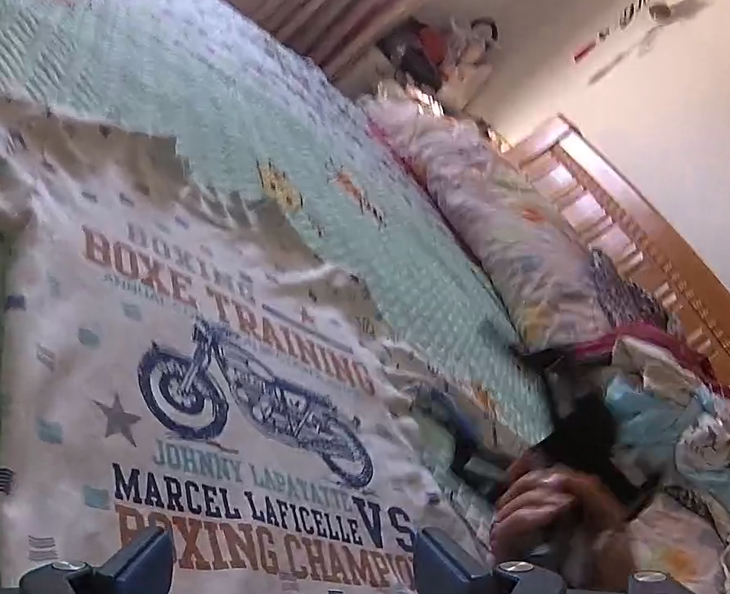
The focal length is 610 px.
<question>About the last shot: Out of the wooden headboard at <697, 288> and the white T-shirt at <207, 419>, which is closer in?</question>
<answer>The white T-shirt.</answer>
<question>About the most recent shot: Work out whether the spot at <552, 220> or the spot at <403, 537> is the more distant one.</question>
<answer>The spot at <552, 220>.</answer>
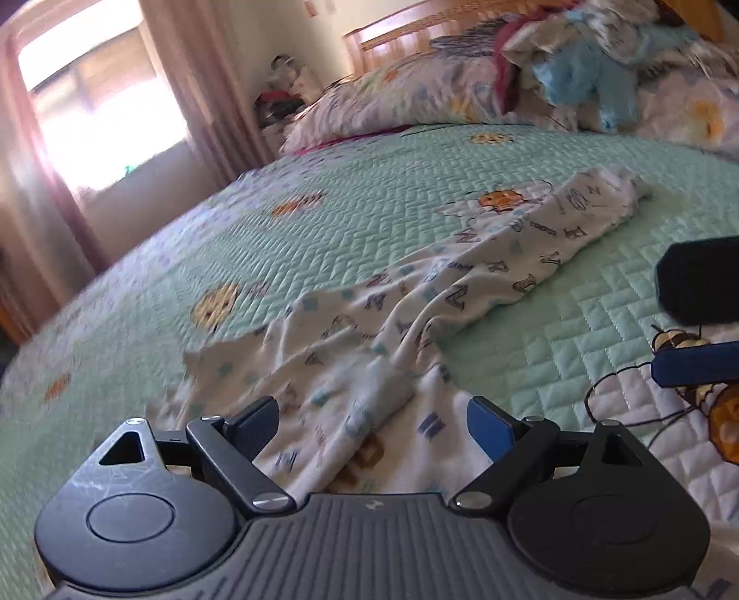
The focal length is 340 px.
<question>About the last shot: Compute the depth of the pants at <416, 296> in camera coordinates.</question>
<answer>9.4 in.</answer>
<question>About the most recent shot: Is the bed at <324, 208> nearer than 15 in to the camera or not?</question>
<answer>No.</answer>
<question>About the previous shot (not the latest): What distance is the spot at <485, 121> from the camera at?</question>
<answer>97.4 in.</answer>
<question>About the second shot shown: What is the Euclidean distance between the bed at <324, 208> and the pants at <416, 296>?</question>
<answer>13.8 in.</answer>
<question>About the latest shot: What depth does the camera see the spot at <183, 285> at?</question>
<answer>19.5 in.</answer>
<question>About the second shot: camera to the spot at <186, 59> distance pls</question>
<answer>57.6 in.</answer>
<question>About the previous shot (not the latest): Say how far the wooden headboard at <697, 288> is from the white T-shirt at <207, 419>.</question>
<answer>64.1 in.</answer>
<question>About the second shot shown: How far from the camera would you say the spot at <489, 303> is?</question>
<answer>8.6 in.</answer>
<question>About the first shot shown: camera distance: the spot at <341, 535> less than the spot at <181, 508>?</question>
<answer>No.</answer>
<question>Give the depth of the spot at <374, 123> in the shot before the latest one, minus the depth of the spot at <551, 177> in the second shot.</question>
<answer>57.2 in.</answer>
